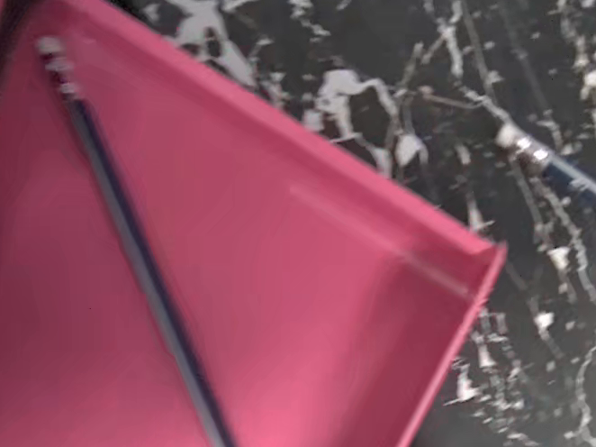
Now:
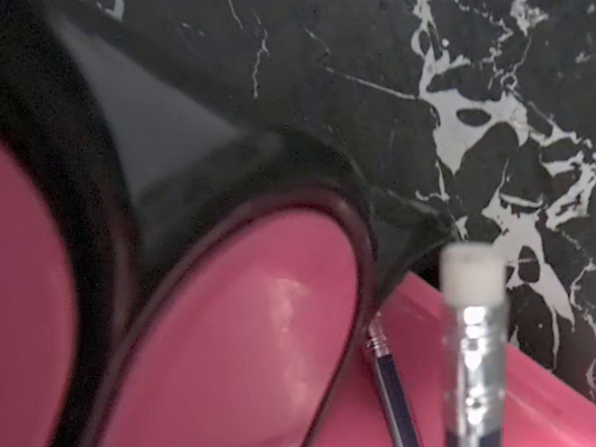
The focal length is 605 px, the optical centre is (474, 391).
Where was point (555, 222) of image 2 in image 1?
[231, 6]
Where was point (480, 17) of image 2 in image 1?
out of view
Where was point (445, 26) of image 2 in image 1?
out of view
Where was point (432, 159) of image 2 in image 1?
out of view
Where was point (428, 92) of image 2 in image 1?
out of view
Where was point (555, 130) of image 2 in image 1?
out of view
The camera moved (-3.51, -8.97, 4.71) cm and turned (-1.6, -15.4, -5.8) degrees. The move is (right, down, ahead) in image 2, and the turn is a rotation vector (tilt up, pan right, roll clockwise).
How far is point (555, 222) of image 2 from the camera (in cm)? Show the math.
In image 1: (231, 6)
Lens distortion: small, but non-square pixels can throw off triangulation
Estimated depth ≈ 16.9 cm
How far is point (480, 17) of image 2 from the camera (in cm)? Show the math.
In image 1: out of view, so can't triangulate
Estimated depth ≈ 16.9 cm
